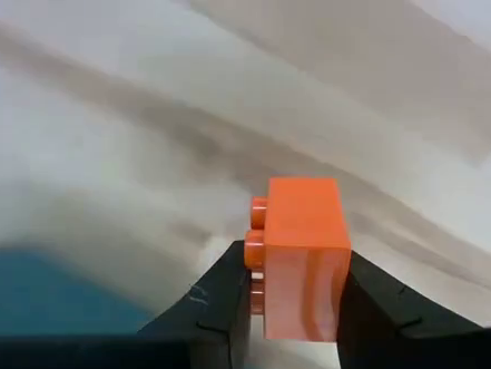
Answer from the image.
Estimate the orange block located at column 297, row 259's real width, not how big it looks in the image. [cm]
about 2.4 centimetres

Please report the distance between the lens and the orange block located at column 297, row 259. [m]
about 0.081 metres

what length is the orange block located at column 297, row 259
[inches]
about 1.7 inches

